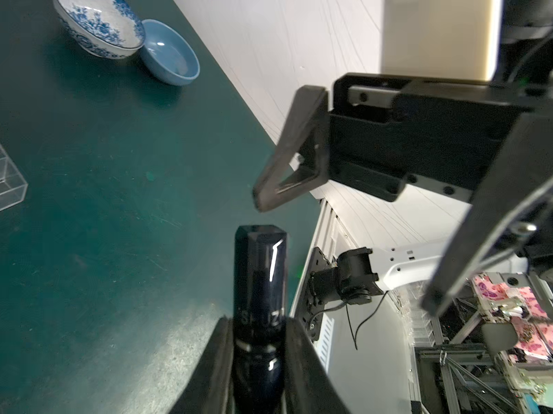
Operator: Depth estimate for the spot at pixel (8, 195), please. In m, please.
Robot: 0.205
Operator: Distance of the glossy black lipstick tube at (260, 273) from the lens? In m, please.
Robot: 0.078
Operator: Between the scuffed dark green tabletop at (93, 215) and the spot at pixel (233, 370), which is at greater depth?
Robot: scuffed dark green tabletop at (93, 215)
